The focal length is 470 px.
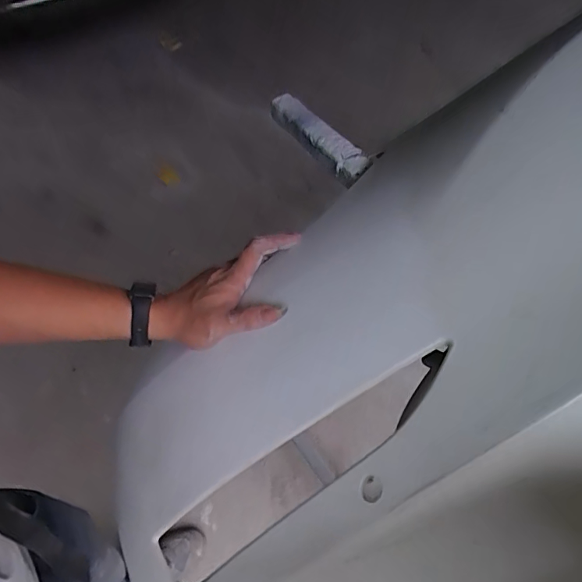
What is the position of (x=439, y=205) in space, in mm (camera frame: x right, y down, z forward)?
(140, -81, 444)

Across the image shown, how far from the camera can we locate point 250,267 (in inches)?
17.40

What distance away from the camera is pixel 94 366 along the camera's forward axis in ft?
4.509

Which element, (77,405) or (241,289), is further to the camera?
(77,405)

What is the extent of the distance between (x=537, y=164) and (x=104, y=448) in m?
1.341

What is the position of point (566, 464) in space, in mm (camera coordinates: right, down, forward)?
(179, 112, 304)

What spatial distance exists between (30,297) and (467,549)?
0.395m

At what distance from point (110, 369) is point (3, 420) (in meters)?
0.305

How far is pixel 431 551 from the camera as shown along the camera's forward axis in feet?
1.072

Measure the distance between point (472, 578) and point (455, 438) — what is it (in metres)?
0.091

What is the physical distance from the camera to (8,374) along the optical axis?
52.53 inches

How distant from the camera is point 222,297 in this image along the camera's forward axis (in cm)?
43.8

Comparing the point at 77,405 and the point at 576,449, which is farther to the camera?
the point at 77,405

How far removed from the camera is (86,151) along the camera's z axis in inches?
66.37

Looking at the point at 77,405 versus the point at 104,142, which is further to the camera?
the point at 104,142

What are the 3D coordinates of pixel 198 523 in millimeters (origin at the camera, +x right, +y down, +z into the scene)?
(-229, 577, 1165)

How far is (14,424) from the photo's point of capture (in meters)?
1.304

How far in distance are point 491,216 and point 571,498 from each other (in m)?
0.224

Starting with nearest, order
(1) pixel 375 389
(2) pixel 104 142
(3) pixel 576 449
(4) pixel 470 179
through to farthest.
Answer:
(3) pixel 576 449, (4) pixel 470 179, (1) pixel 375 389, (2) pixel 104 142

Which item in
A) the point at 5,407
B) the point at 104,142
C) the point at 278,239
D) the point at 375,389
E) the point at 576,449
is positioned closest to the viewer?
the point at 576,449

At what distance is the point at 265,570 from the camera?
1.296 ft

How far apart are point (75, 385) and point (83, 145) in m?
0.876

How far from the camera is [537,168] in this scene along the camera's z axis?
1.095 ft
